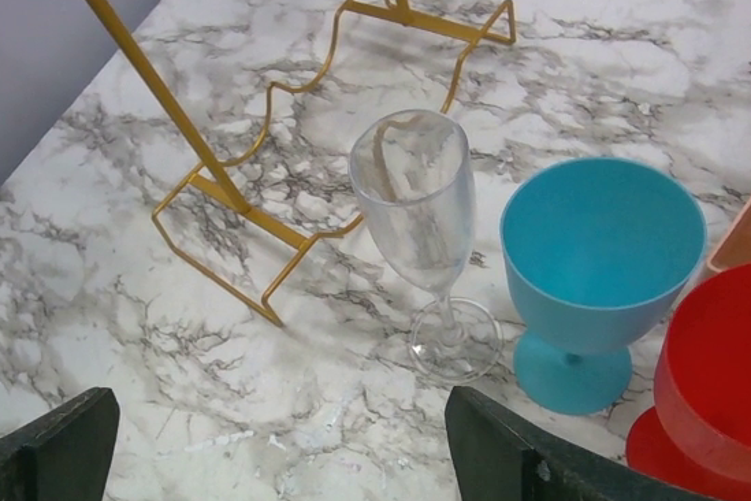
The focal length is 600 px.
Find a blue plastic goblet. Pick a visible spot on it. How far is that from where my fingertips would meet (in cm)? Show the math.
Where the fingertips would meet: at (283, 400), depth ≈ 14.9 cm
Blue plastic goblet: at (605, 233), depth ≈ 30.8 cm
Forward = object depth - fingertip depth = 30.8 - 14.9 = 15.9 cm
Right of the fingertips ≈ 16.2 cm
Down from the fingertips ≈ -6.7 cm
Total distance = √(forward² + right² + down²) = √(15.9² + 16.2² + (-6.7)²) = 23.7 cm
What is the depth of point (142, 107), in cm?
67.6
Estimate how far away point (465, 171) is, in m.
0.25
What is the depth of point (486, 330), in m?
0.44
